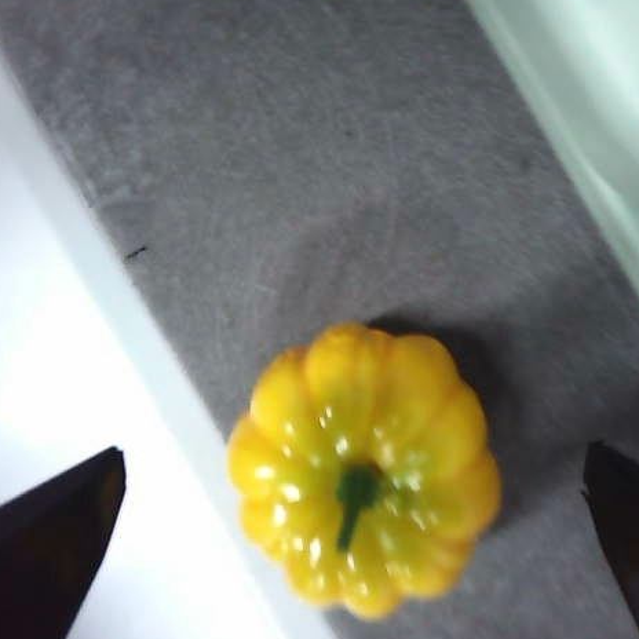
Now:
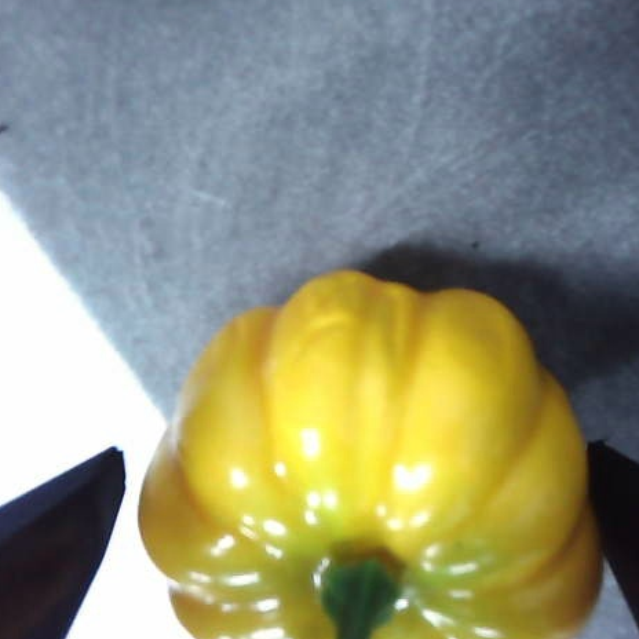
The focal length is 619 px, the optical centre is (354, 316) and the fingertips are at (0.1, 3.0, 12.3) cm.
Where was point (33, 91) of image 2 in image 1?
[165, 227]
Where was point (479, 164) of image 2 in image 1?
[426, 269]
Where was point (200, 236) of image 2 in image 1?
[258, 312]
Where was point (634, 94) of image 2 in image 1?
[509, 231]
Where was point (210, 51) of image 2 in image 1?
[272, 207]
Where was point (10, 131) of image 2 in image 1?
[147, 250]
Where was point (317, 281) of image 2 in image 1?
[334, 327]
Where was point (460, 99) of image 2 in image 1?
[414, 233]
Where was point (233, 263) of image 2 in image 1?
[278, 330]
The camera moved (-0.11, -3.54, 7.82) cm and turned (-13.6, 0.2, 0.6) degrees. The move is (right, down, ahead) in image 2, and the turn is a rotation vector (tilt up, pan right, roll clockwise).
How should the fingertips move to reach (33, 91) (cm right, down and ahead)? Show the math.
Same point in image 1: (165, 227)
Lens distortion: small
Without the rotation = (165, 227) rotated by (13.6, -0.2, -0.6) degrees = (148, 71)
Disparity in x = 148 - 33 = 115 px
Pixels from centre = 148 - 354 = -206 px
Depth = (focal length × move right - pixels from centre × move ahead) / disparity = (619 × (-0.11) - (-206) × 7.82) / 115 = (-68.09 - (-1610.92)) / 115 = 1542.83 / 115 = 13.4 cm
Right of the camera = (x - centre x) × depth / focal length = (33 - 354) × 13.4 / 619 = -6.9 cm
Down from the camera = (y - centre y) × depth / focal length = (91 - 316) × 13.4 / 619 = -4.9 cm
Offset = (right, down, depth) - fingertips = (-6.9, -4.9, 13.4) - (0.1, 3.0, 12.3) = (-7.0, -7.9, 1.1) cm
Would the fingertips close on that exact spot? no
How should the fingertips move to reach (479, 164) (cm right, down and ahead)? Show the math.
Same point in image 1: (426, 269)
Lens distortion: small
Without the rotation = (426, 269) rotated by (13.6, -0.2, -0.6) degrees = (426, 115)
Disparity in x = 426 - 479 = -53 px
Pixels from centre = 426 - 354 = 72 px
Depth = (focal length × move right - pixels from centre × move ahead) / disparity = (619 × (-0.11) - 72 × 7.82) / (-53) = (-68.09 - 563.04) / (-53) = -631.13 / (-53) = 11.9 cm
Right of the camera = (x - centre x) × depth / focal length = (479 - 354) × 11.9 / 619 = 2.4 cm
Down from the camera = (y - centre y) × depth / focal length = (164 - 316) × 11.9 / 619 = -2.9 cm
Offset = (right, down, depth) - fingertips = (2.4, -2.9, 11.9) - (0.1, 3.0, 12.3) = (2.3, -5.9, -0.4) cm
Would the fingertips close on that exact spot? no
